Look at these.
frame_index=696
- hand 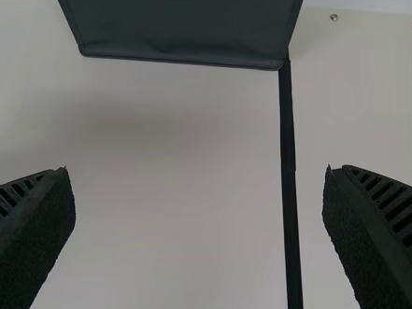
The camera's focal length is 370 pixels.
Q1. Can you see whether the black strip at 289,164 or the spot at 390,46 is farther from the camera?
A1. The farther one is the spot at 390,46.

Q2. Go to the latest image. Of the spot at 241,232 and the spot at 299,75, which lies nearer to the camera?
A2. The closer one is the spot at 241,232.

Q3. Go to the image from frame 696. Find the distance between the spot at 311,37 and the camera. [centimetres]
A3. The spot at 311,37 sits about 56.6 centimetres away.

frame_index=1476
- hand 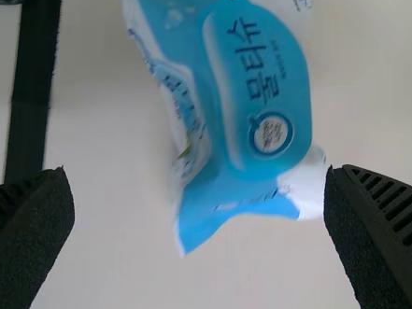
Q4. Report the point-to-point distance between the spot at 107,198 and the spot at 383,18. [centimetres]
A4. That's roughly 19.8 centimetres.

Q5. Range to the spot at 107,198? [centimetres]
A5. Its depth is about 20.0 centimetres.

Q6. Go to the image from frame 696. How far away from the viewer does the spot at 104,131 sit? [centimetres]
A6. Roughly 48.7 centimetres.

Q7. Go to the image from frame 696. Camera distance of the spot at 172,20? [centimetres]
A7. That's 46.9 centimetres.

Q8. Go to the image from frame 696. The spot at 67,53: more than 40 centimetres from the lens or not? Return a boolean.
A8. true

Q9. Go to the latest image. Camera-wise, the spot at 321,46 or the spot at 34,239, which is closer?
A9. That's the spot at 34,239.

